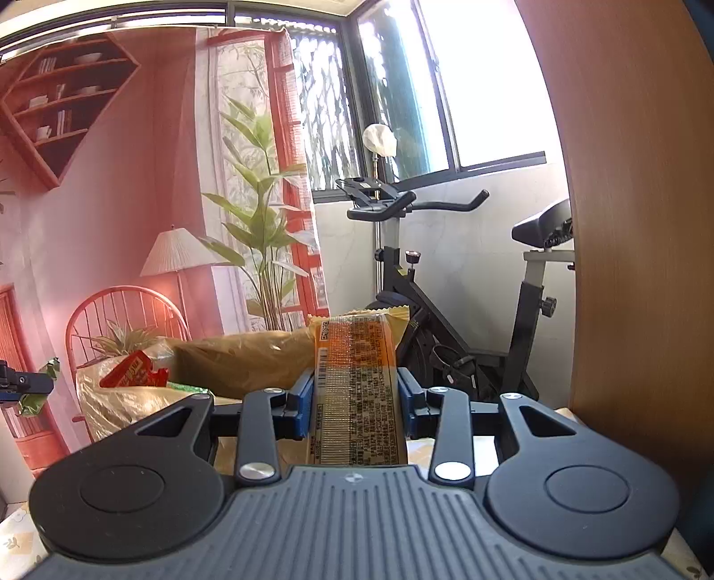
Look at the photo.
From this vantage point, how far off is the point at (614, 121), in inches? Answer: It's 11.7 in away.
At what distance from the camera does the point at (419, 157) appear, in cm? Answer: About 159.0 cm.
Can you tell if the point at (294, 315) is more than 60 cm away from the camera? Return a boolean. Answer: True
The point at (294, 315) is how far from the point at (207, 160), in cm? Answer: Around 58.7 cm.
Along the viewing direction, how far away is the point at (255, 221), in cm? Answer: The depth is 101.4 cm.
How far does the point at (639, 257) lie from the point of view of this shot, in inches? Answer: The camera is 12.5 in from the point at (639, 257).
